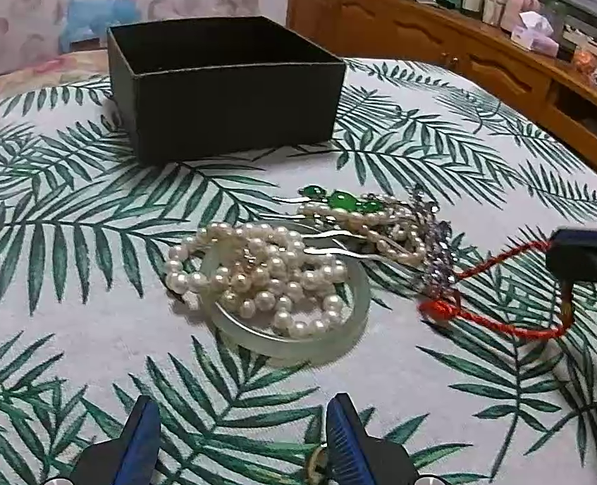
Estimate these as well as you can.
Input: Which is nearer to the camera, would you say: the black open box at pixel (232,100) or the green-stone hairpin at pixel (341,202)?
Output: green-stone hairpin
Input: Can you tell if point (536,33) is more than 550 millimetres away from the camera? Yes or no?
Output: yes
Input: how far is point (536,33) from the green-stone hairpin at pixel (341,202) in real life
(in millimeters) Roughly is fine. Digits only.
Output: 1401
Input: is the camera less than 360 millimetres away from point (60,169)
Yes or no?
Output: yes
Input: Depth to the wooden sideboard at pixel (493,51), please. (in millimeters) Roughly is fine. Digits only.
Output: 1229
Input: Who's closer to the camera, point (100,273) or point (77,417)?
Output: point (77,417)
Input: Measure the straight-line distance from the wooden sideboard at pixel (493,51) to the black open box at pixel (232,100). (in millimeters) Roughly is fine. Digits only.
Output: 1332
